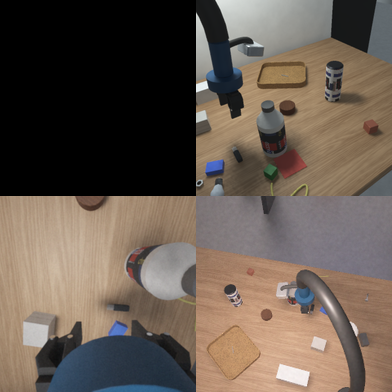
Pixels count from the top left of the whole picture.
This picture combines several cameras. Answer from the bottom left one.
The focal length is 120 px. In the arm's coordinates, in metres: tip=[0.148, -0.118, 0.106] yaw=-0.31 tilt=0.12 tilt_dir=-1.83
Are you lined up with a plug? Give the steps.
Plug: pixel (118, 307)
Where the gripper would land: (101, 295)
Offset right in the image ≈ 0.036 m
Offset up in the image ≈ -0.026 m
Image right, in the arm's axes = (cos(yaw), sin(yaw)) = (cos(-0.31), sin(-0.31)) = (0.952, -0.305)
Image up, in the arm's axes = (-sin(yaw), cos(yaw)) = (0.305, 0.952)
Move = offset right × image right + offset up × image up = 0.036 × (0.952, -0.305) + (-0.026) × (0.305, 0.952) = (0.026, -0.036) m
New position = tip + move = (0.148, -0.118) + (0.026, -0.036) = (0.174, -0.154) m
Length of the move = √(0.026² + (-0.036)²) = 0.044 m
Lined up (within 0.02 m)? 0.044 ≥ 0.02, so no
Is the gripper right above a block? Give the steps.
Block: pixel (118, 328)
Where the gripper would land: (101, 295)
Offset right in the image ≈ 0.037 m
Offset up in the image ≈ -0.079 m
Image right, in the arm's axes = (cos(yaw), sin(yaw)) = (cos(-0.31), sin(-0.31)) = (0.952, -0.305)
Image up, in the arm's axes = (-sin(yaw), cos(yaw)) = (0.305, 0.952)
Move = offset right × image right + offset up × image up = 0.037 × (0.952, -0.305) + (-0.079) × (0.305, 0.952) = (0.011, -0.086) m
New position = tip + move = (0.148, -0.118) + (0.011, -0.086) = (0.159, -0.204) m
Length of the move = √(0.011² + (-0.086)²) = 0.087 m
Lined up (within 0.02 m)? 0.087 ≥ 0.02, so no
